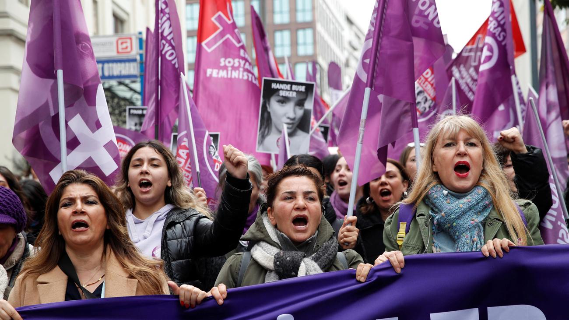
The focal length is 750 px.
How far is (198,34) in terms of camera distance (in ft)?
26.9

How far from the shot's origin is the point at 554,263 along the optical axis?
3381 millimetres

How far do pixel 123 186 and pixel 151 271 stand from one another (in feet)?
3.57

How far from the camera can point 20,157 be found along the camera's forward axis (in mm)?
18625

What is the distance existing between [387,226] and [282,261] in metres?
0.64

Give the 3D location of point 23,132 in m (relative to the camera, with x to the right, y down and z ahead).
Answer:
(-1.68, -0.17, 4.80)

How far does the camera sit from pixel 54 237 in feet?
11.1

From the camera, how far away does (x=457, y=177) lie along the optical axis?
11.9 feet

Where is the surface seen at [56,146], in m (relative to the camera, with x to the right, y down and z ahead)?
(-1.49, -0.09, 4.87)

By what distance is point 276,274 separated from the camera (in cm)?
345

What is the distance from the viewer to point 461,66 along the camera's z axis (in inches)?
344

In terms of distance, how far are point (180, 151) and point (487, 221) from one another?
3485 mm

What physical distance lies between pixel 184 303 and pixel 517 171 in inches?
78.0

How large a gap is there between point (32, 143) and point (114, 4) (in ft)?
83.6

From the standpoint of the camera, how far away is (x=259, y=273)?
3463mm

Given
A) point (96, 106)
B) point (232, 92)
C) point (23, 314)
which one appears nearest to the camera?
point (23, 314)

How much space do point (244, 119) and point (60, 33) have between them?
3.44 metres

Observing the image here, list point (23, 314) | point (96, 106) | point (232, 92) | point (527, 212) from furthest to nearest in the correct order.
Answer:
point (232, 92), point (96, 106), point (527, 212), point (23, 314)

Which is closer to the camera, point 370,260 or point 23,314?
point 23,314

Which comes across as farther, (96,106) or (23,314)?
(96,106)

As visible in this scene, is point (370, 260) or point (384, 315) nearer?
point (384, 315)

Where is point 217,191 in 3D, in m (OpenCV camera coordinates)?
(-0.49, 0.23, 5.40)

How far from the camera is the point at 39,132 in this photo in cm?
484
